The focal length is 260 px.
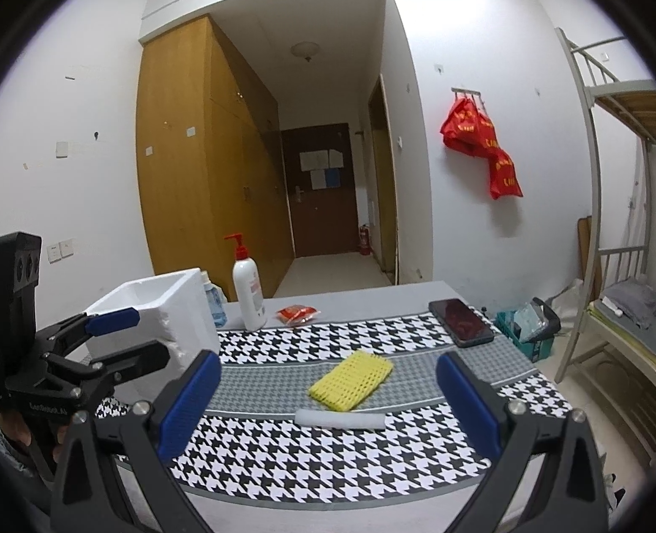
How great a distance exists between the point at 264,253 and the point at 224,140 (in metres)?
1.19

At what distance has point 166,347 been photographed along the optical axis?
0.13m

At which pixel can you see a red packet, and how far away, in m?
(298,314), 0.511 m

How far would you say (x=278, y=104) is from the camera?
3460 mm

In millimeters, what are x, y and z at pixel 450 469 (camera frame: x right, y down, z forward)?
(123, 200, 176)

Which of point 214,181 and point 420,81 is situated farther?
point 214,181

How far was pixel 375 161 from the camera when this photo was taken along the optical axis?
269.6 cm

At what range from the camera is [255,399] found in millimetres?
317

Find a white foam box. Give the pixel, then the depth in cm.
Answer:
(159, 314), 25.7 cm

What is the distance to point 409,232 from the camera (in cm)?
181.7

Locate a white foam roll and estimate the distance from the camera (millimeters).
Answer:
(340, 420), 263 millimeters

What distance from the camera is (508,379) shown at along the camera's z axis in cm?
27.6

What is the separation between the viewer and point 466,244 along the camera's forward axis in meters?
1.35

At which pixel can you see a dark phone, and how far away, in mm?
[461,322], 422 mm

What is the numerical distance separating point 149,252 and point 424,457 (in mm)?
1929

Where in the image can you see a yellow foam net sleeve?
[351,380]

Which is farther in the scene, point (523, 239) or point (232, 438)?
point (523, 239)

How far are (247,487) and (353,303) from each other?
0.45m

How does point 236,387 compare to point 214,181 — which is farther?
point 214,181

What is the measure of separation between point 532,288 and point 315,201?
3200 mm

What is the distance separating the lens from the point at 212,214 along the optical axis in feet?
4.77

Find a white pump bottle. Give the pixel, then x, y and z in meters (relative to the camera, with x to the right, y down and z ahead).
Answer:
(248, 289), at (-0.154, 0.043, 0.486)

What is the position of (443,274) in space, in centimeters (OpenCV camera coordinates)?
(67.6, 4.1, 141.4)
